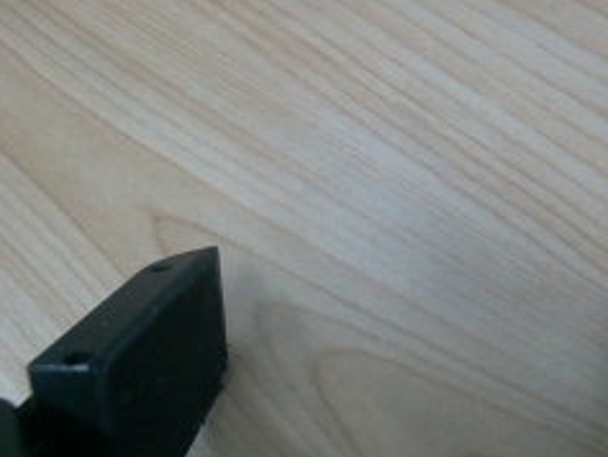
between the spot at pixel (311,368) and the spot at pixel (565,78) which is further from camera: The farther one is the spot at pixel (565,78).
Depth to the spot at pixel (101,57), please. 15.1 centimetres, roughly.
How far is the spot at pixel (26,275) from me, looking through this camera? It's roughly 12.0 centimetres from the lens.
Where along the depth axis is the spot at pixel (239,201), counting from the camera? 12.2 centimetres.
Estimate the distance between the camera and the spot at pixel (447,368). The depth is 9.7 centimetres.
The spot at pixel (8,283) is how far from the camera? That's 12.0 centimetres.
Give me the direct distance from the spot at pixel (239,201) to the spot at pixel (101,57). Approximately 6.0 centimetres.
